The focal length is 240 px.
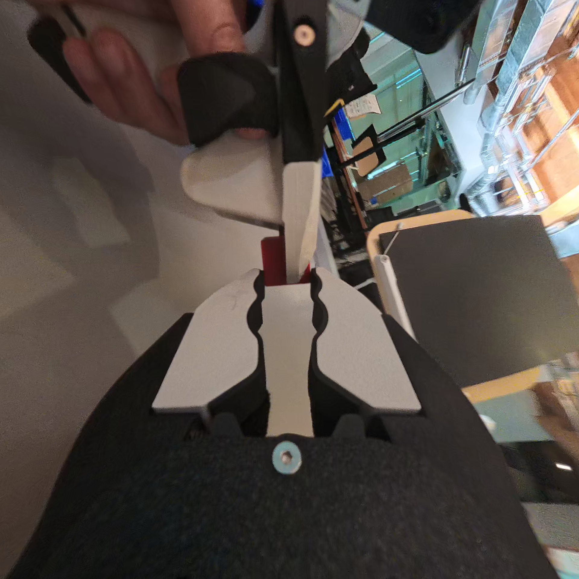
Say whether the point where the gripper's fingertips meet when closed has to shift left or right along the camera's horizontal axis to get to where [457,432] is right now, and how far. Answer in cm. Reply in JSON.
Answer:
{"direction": "right", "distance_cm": 4.0}

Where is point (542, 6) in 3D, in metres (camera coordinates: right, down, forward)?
(2.524, -2.824, 2.424)

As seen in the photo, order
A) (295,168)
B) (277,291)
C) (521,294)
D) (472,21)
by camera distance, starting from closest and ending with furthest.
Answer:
1. (295,168)
2. (277,291)
3. (521,294)
4. (472,21)

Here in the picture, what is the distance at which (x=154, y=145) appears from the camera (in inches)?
8.25

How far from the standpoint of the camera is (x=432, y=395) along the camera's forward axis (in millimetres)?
65

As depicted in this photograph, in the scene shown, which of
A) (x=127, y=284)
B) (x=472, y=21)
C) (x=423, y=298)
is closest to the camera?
(x=127, y=284)

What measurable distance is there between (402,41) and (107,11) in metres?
0.147

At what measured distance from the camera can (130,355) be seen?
0.142m

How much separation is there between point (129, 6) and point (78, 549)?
0.553ft

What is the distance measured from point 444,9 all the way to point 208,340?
184mm

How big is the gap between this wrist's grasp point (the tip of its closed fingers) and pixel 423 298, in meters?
0.368

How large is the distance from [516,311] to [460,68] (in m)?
5.885

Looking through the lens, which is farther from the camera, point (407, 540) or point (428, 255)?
point (428, 255)

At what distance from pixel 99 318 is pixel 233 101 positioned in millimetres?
128

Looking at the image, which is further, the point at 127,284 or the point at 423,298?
the point at 423,298

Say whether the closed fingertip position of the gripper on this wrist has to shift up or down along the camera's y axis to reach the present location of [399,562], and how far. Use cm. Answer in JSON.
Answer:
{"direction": "down", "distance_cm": 5.2}

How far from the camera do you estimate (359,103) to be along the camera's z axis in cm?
303.2

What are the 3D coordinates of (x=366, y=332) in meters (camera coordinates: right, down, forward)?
(0.027, 0.015, 0.085)

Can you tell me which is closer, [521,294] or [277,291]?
[277,291]

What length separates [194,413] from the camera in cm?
6.1

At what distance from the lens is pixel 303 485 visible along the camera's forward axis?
1.79 inches

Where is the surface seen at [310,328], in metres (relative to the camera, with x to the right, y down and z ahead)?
(0.033, 0.062, 0.385)

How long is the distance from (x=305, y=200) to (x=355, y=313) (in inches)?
2.00

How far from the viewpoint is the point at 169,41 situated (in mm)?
106

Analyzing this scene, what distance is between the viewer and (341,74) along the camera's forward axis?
45.43 inches

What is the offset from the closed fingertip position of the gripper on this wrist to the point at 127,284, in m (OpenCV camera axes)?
(-0.102, 0.007, 0.010)

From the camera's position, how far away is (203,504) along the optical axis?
43 millimetres
